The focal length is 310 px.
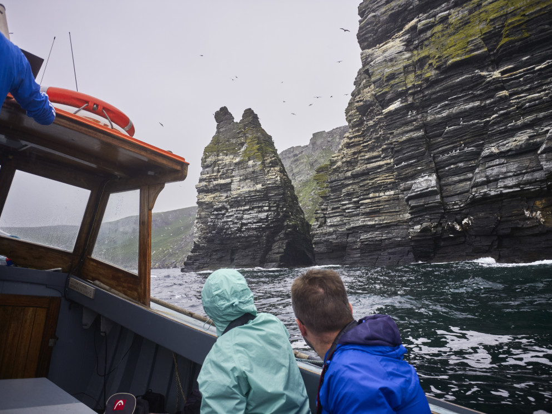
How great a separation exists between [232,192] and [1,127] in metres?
40.8

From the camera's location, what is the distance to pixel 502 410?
2.77 meters

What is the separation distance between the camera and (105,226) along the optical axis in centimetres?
357

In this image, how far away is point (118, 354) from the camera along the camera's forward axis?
3129 millimetres

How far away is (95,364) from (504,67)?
82.9 feet

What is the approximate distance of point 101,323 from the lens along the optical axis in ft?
10.6

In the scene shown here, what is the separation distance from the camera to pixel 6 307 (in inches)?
113

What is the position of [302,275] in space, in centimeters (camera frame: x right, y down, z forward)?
(12, 32, 148)

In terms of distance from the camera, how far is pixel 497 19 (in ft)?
65.9

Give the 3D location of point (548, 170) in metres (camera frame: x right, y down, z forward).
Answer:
(14.03, -1.88, 16.01)

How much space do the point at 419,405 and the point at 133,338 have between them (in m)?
2.79

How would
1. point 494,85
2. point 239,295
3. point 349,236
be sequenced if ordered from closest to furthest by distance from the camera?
point 239,295, point 494,85, point 349,236

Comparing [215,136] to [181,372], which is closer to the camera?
[181,372]

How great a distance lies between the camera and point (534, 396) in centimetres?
296

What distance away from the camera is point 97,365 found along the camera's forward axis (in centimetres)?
327

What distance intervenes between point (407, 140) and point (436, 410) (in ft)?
84.0

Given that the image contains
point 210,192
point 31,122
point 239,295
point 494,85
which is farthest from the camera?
point 210,192

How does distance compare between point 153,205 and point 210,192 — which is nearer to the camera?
point 153,205

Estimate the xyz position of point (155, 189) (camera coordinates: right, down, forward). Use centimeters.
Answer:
(-119, -17, 312)

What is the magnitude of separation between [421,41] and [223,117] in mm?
33181

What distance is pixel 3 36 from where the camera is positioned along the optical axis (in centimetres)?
135

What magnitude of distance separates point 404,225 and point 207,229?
88.1ft

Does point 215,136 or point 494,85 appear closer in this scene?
point 494,85
